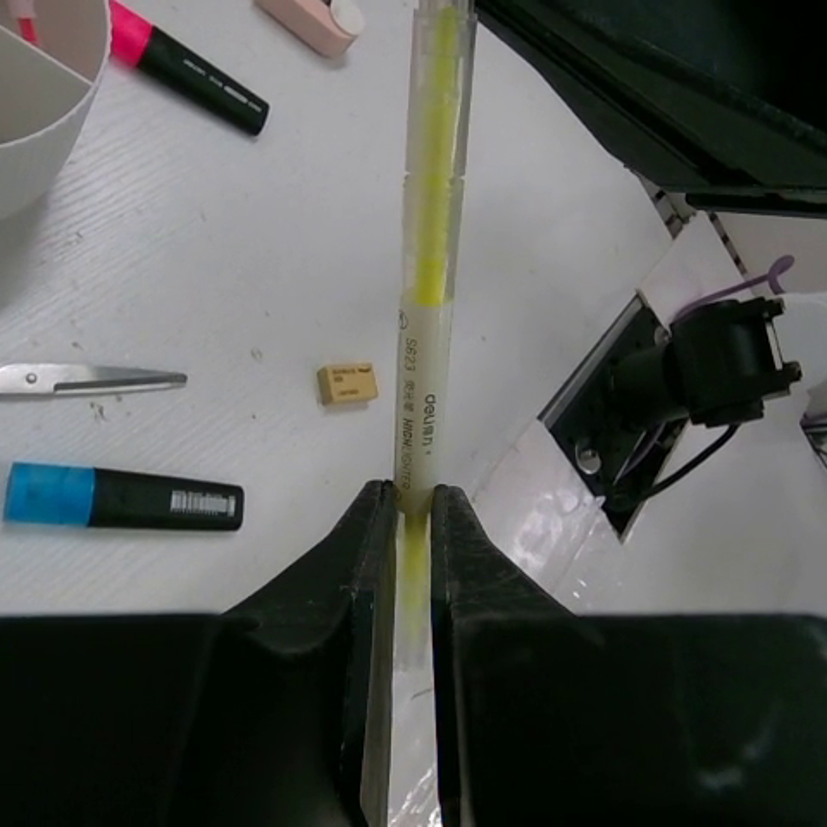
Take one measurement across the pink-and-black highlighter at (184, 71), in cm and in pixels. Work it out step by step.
True size ≈ 2.3 cm
Endpoints: (172, 89), (196, 54)
Size in the image = sqrt((196 - 172)^2 + (89 - 54)^2) = 42 px
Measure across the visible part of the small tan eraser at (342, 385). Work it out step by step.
True size ≈ 3.7 cm
Endpoints: (317, 385), (378, 385)
Size in the image = 378 - 317 = 61 px
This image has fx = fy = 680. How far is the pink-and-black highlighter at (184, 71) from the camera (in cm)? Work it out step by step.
Distance from the camera = focal length * true size / size in the image = 680 * 2.3 / 42 = 37.2 cm
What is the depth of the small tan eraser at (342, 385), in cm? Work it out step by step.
Distance from the camera = focal length * true size / size in the image = 680 * 3.7 / 61 = 41.2 cm
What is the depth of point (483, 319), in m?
0.500
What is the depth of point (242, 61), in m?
0.414
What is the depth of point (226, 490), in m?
0.343
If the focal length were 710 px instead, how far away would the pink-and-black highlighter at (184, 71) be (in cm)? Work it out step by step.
Distance from the camera = focal length * true size / size in the image = 710 * 2.3 / 42 = 38.9 cm
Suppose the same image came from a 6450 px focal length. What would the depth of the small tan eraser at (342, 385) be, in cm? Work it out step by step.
Distance from the camera = focal length * true size / size in the image = 6450 * 3.7 / 61 = 391.2 cm
